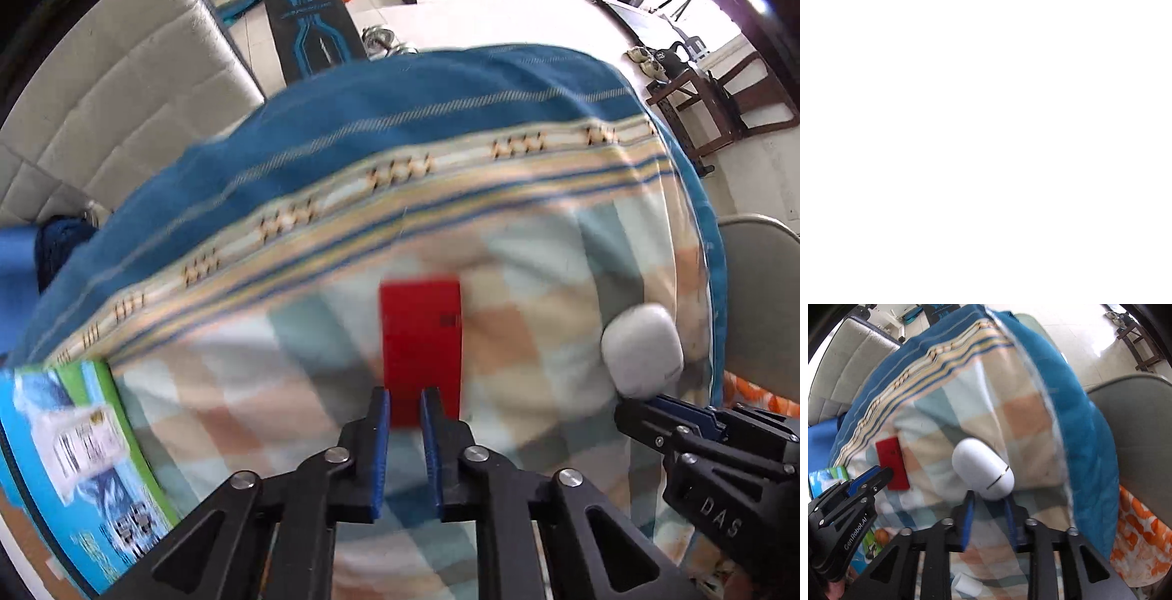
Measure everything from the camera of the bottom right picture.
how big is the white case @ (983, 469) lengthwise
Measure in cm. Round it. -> 5
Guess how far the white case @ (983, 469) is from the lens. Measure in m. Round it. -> 0.09
